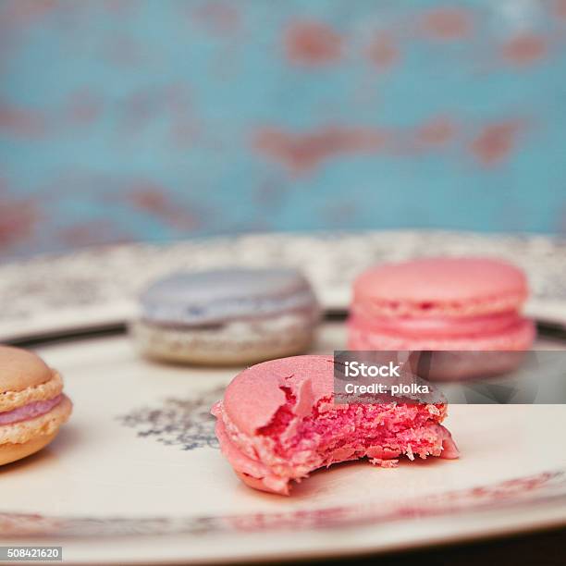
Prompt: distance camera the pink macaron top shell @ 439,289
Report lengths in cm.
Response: 35.3 centimetres

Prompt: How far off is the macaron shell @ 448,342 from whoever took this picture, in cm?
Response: 35.1 centimetres

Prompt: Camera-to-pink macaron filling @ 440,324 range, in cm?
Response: 35.2 centimetres

